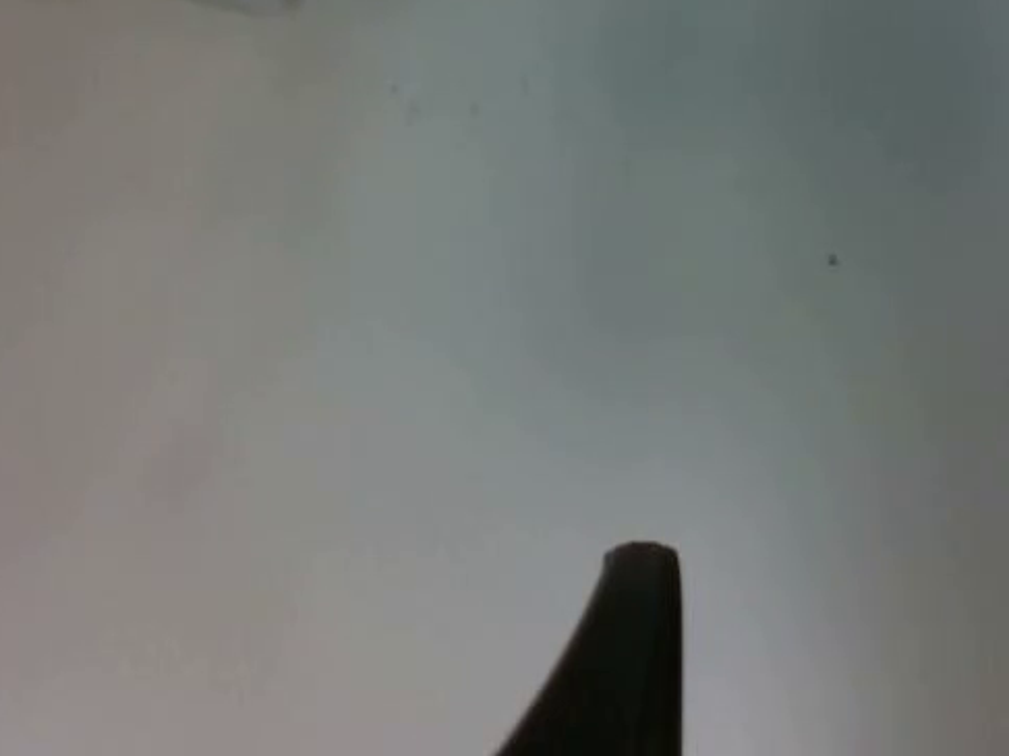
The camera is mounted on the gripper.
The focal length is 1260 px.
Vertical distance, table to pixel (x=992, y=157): 0.0 cm.
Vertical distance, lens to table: 31.2 cm.
